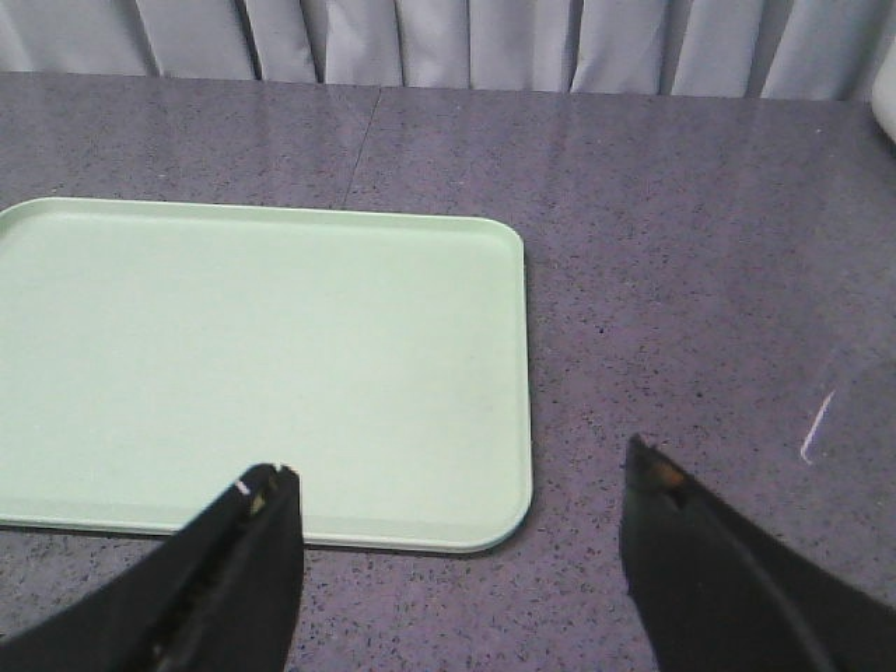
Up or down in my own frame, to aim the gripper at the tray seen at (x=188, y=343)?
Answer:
down
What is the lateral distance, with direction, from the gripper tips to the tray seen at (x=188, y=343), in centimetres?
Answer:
left by 15.9 centimetres
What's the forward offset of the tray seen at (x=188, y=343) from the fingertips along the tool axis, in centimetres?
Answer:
28.6 centimetres
